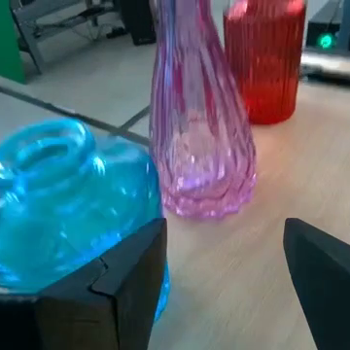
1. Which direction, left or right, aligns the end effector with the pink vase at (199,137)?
left
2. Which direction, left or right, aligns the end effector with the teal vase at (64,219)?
left
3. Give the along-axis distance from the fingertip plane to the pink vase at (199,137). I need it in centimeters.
about 7.4cm
